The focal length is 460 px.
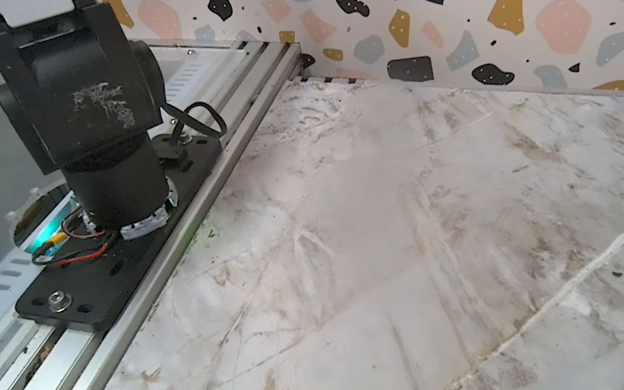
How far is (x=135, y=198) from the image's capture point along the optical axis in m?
0.345

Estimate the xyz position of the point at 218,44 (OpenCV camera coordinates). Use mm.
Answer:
(-118, -180, 626)

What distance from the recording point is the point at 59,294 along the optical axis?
1.036 ft

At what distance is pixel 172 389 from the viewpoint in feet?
0.895

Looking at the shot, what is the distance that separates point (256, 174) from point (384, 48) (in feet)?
0.856

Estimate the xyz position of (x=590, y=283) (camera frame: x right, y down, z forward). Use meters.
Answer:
(0.184, 0.055, 0.285)

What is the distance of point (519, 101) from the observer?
1.489 feet

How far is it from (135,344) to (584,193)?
34.4 cm

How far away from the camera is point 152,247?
348mm

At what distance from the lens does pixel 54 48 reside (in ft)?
0.900

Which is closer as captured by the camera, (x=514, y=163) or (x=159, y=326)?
(x=159, y=326)

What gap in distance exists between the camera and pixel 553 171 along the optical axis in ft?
1.217

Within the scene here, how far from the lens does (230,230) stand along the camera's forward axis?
1.206 feet

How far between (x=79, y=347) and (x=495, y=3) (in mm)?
502

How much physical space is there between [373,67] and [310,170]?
0.239 meters

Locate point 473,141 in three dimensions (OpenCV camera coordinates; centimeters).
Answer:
(15.0, -4.5, 41.4)

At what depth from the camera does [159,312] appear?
31.5 cm

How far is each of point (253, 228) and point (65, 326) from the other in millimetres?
139

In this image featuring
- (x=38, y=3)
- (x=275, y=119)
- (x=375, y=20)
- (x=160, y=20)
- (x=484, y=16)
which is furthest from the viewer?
(x=160, y=20)

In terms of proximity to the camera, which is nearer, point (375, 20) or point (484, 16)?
point (484, 16)

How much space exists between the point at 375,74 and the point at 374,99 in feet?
0.398

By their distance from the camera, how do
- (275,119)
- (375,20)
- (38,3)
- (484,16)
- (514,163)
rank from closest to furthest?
(38,3) → (514,163) → (275,119) → (484,16) → (375,20)

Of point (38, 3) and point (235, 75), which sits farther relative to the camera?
point (235, 75)
